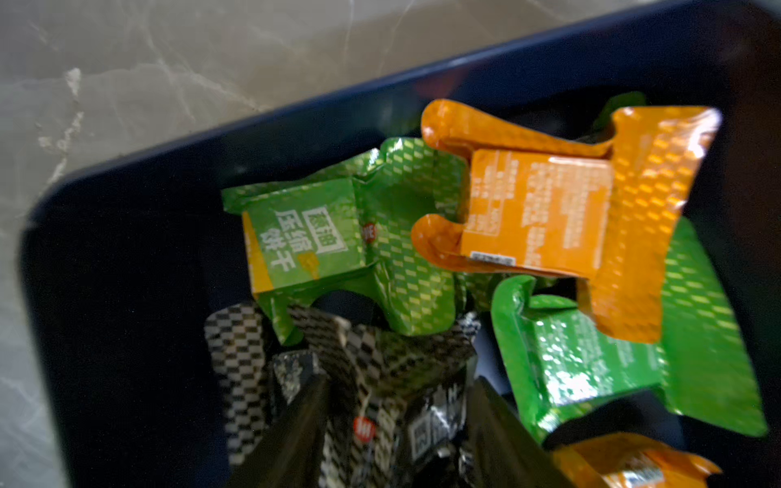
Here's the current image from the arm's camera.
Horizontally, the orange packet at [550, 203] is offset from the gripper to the right.
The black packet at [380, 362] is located 22mm from the end effector's fingertips.
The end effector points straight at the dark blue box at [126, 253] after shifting 84mm to the left and 45mm up.
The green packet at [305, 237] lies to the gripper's left.
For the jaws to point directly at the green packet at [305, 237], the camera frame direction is up.
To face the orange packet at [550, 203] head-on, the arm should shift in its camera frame up.
